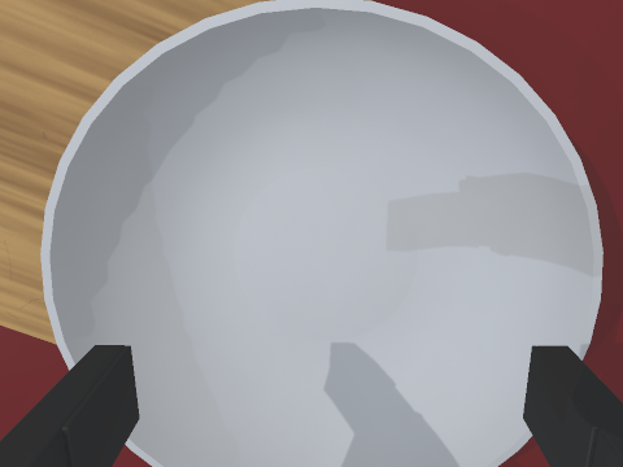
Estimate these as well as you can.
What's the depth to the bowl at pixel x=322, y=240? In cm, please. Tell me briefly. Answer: 21.1 centimetres, roughly.
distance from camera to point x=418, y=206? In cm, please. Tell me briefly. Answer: The camera is 20.4 centimetres from point x=418, y=206.
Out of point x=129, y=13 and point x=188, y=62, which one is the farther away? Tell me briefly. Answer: Point x=129, y=13 is further away.
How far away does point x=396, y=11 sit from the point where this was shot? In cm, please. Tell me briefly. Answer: It's roughly 14.6 centimetres from the lens.
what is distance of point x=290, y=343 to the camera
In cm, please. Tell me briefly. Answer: Estimated at 22.5 centimetres.
